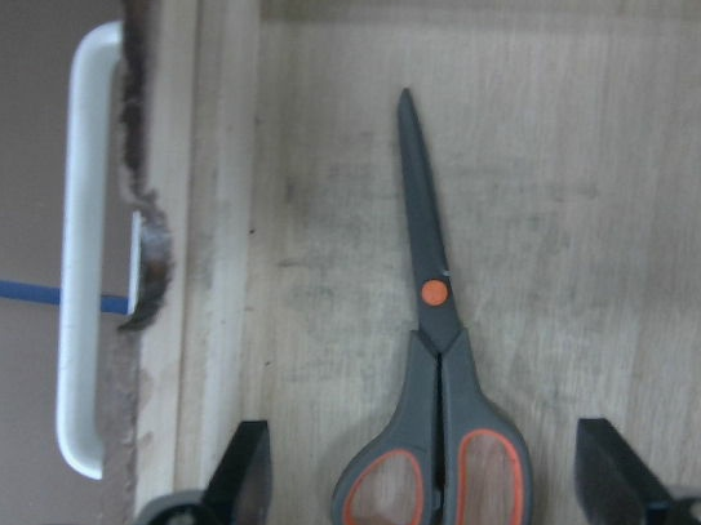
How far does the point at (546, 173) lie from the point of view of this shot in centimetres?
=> About 22.6 cm.
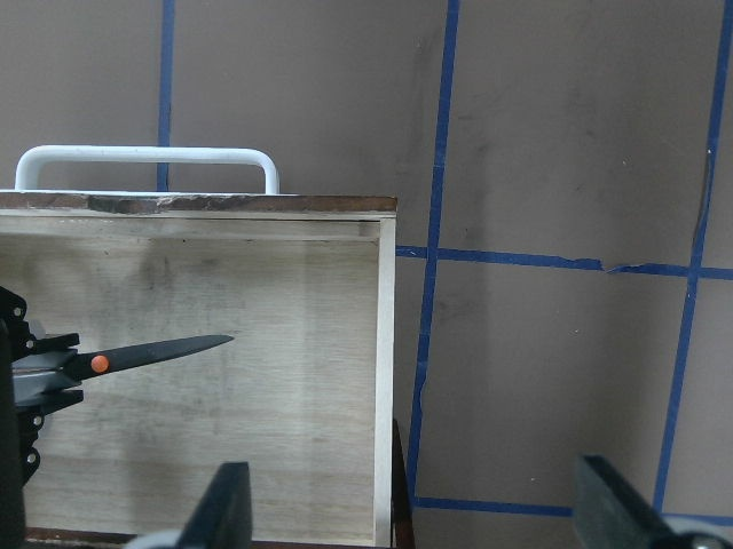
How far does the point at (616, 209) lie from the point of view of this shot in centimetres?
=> About 47.0 cm.
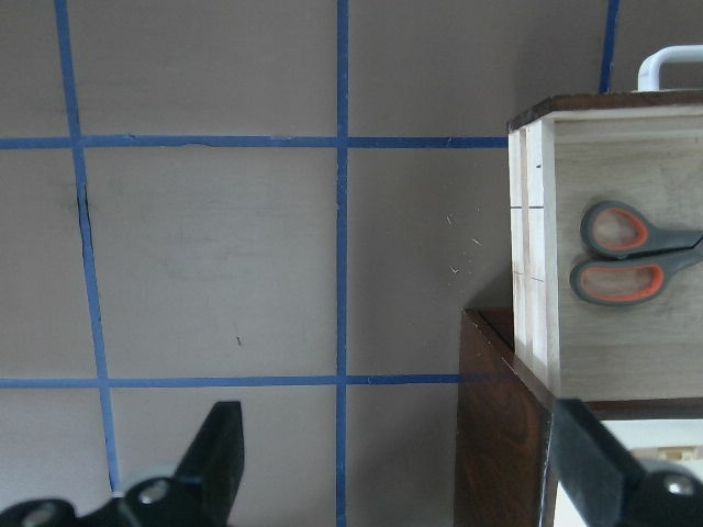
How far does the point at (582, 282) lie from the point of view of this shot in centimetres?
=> About 38.5 cm.
